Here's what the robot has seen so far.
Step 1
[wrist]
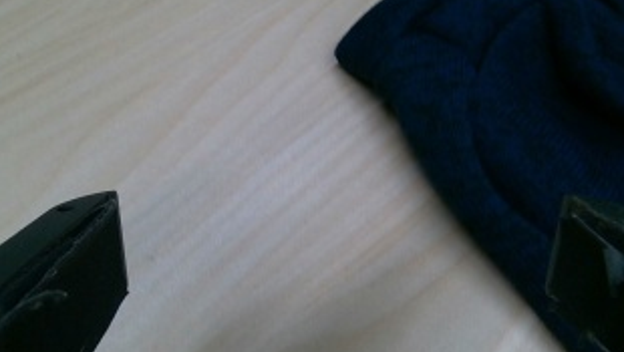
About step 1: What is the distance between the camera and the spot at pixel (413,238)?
6.0 inches

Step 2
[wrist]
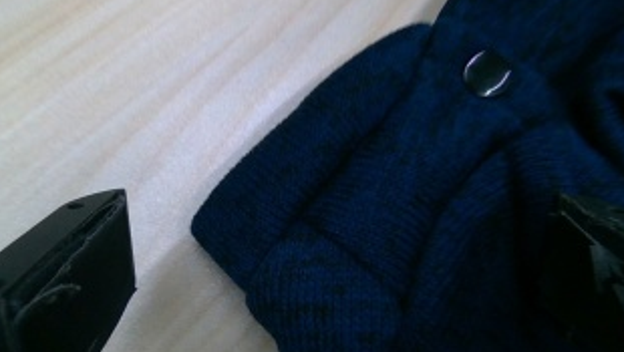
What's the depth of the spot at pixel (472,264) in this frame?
3.6 inches

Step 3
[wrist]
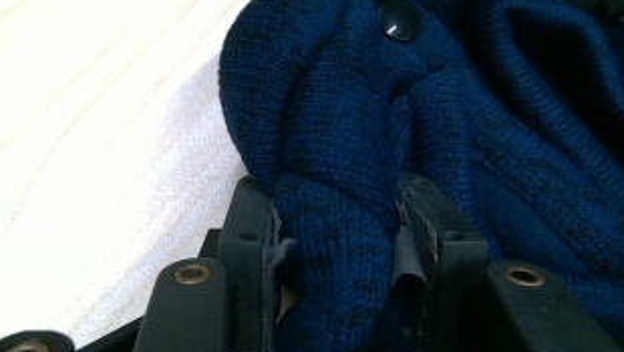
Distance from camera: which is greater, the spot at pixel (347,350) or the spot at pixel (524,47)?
The spot at pixel (524,47)

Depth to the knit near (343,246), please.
3.1 inches

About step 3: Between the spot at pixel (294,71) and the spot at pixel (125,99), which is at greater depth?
The spot at pixel (125,99)

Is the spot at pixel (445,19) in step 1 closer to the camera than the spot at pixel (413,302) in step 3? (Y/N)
N

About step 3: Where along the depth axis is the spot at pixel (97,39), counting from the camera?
5.2 inches

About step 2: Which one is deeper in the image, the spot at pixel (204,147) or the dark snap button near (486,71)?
The spot at pixel (204,147)

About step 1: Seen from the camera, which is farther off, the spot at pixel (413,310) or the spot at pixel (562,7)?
The spot at pixel (562,7)

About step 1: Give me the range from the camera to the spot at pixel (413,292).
5.6 inches

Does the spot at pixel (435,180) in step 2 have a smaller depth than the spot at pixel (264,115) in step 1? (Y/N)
Y

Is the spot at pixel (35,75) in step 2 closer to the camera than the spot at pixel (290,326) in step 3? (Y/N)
N

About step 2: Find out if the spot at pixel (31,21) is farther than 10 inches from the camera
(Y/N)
N

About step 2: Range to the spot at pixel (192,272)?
4.5 inches

